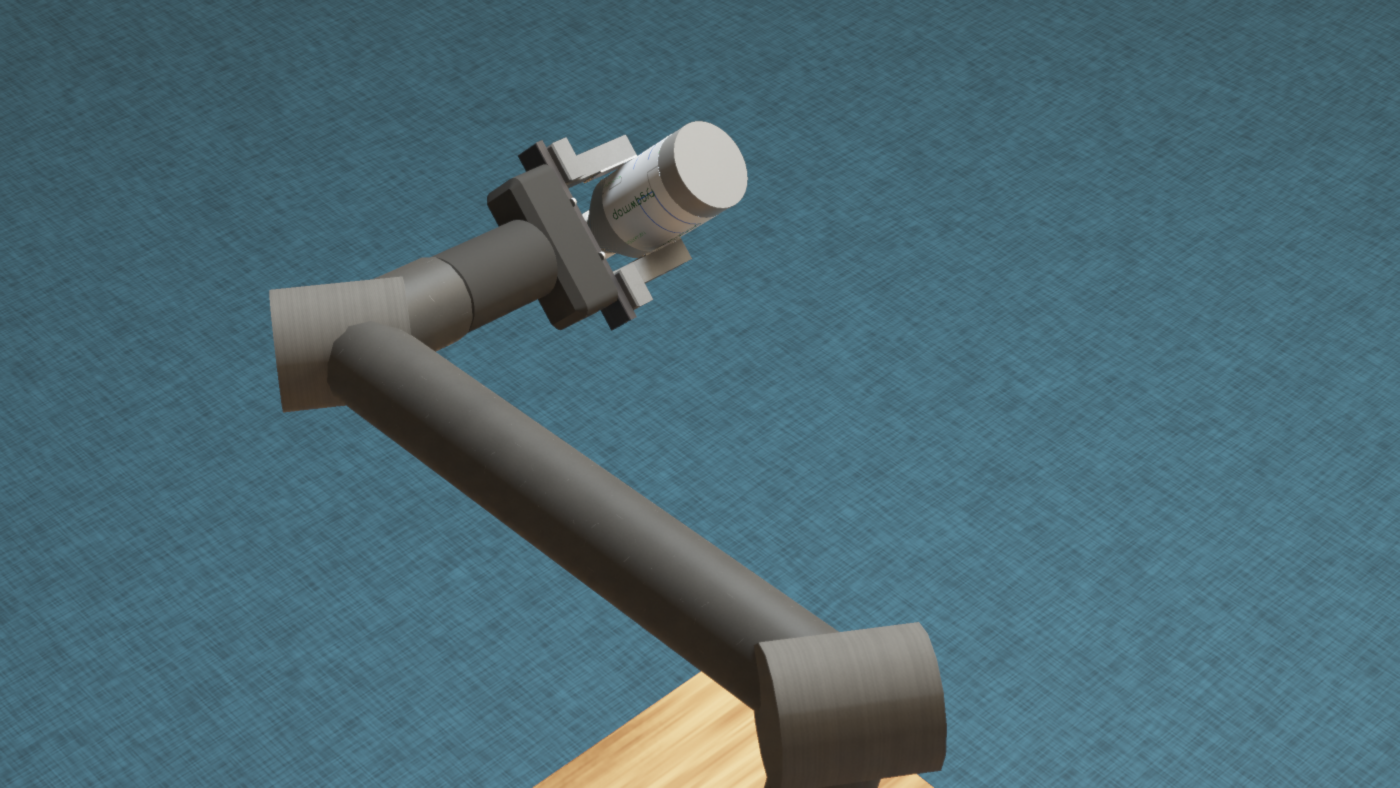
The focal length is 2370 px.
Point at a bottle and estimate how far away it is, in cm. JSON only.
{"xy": [667, 191], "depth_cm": 132.8}
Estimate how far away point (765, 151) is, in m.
3.097
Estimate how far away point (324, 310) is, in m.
1.183
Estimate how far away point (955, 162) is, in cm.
308.5
